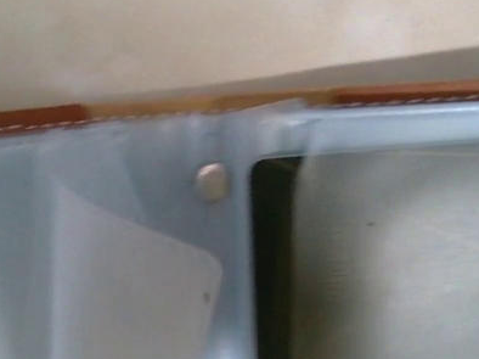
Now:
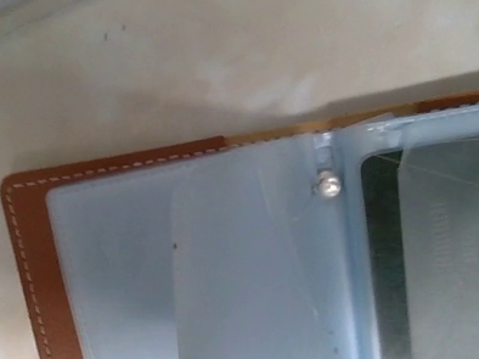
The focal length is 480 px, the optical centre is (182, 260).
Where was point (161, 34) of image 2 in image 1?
[0, 27]
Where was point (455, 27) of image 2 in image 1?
[385, 33]
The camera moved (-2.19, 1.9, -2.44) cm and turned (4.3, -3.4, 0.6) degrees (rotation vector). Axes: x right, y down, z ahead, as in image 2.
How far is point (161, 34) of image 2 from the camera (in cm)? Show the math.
Match in image 1: (0, 27)
Lens distortion: small
With the camera's turn undone = (0, 27) rotated by (-4.3, 3.4, -0.6) degrees = (35, 76)
Shift in x = 35 − 161 = -126 px
Pixels from centre = 35 − 182 = -147 px
Depth = (focal length × move right − pixels from centre × move ahead) / shift = (480 × (-2.19) − (-147) × (-2.44)) / (-126) = (-1051.2 − 358.68) / (-126) = -1409.88 / (-126) = 11.2 cm
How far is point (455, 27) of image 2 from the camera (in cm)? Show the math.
Match in image 1: (385, 33)
Lens distortion: small
With the camera's turn undone = (385, 33) rotated by (-4.3, 3.4, -0.6) degrees = (410, 68)
Shift in x = 410 − 455 = -45 px
Pixels from centre = 410 − 182 = 228 px
Depth = (focal length × move right − pixels from centre × move ahead) / shift = (480 × (-2.19) − 228 × (-2.44)) / (-45) = (-1051.2 − (-556.32)) / (-45) = -494.88 / (-45) = 11.0 cm
